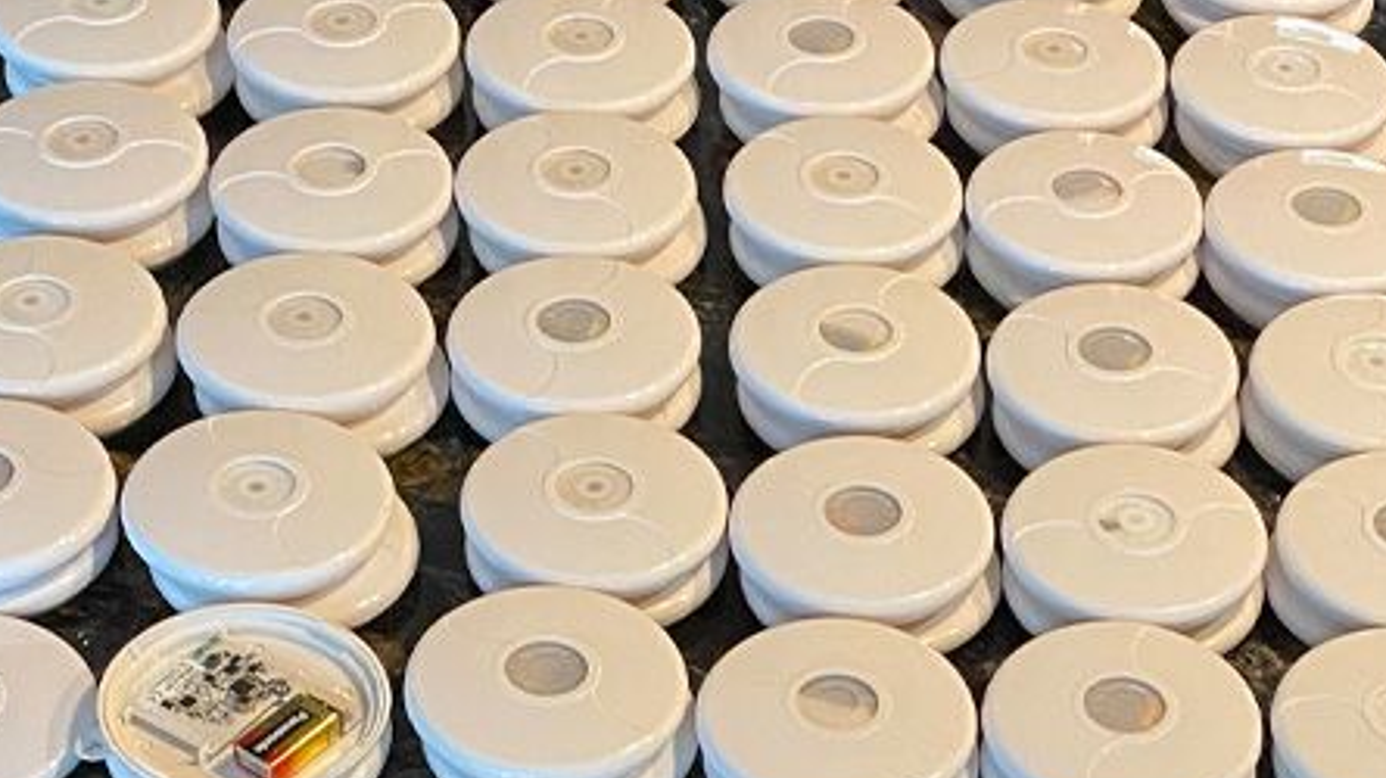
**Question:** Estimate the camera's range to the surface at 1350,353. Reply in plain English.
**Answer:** The surface at 1350,353 sits about 1.67 m away.

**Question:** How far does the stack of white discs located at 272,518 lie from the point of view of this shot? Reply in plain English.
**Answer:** Close to 1.59 m.

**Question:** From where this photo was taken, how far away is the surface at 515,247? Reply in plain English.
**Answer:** 1.71 m from the camera.

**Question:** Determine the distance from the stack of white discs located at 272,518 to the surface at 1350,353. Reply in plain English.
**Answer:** roughly 0.46 m

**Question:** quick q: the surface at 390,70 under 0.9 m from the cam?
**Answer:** no

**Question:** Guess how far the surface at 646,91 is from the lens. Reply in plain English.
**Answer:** The camera is 1.79 m from the surface at 646,91.

